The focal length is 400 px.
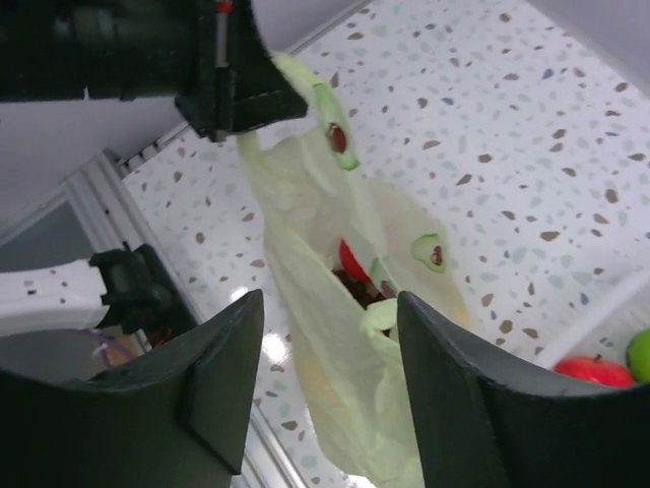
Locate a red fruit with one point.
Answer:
(350,262)

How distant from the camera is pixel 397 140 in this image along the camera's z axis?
0.602m

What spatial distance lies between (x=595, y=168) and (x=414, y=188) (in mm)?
250

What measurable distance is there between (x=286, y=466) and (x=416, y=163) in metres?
0.448

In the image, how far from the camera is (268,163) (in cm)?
31.4

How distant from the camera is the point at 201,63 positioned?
0.219 m

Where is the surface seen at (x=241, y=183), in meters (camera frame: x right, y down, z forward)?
(-0.142, -0.103, 0.618)

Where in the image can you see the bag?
[325,407]

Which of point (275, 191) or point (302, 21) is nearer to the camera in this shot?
point (275, 191)

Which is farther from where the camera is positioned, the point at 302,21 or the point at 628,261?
the point at 302,21

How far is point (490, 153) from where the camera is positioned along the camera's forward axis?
1.894 ft

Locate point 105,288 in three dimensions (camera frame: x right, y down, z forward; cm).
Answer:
(-24.9, 4.1, 43.2)

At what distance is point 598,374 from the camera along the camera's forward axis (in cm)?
40.9

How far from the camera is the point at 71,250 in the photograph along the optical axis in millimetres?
625

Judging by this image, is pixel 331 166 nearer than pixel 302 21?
Yes

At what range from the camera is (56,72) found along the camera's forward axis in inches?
7.66

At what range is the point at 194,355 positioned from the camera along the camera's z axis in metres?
0.084

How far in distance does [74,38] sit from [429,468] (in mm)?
234

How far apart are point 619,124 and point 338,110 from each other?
51.0 cm
